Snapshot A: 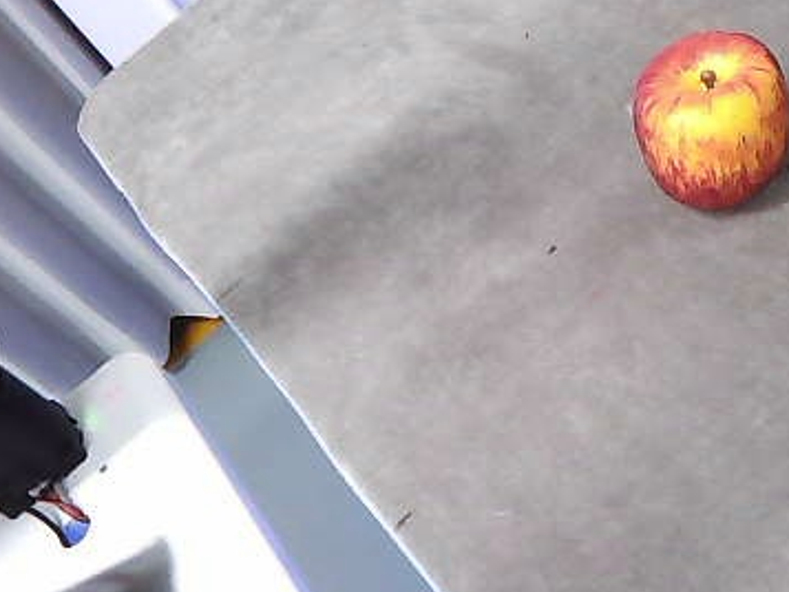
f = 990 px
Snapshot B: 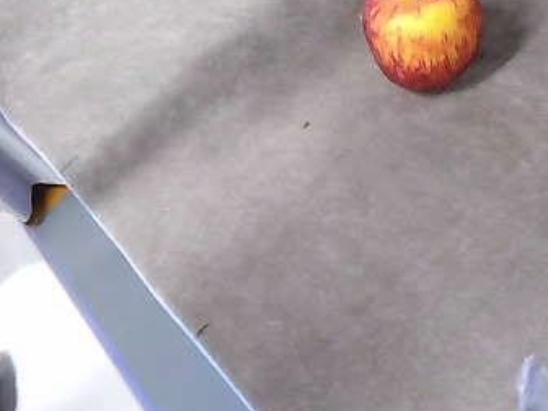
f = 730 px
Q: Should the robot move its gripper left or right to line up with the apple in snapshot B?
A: right
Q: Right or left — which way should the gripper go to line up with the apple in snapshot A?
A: right
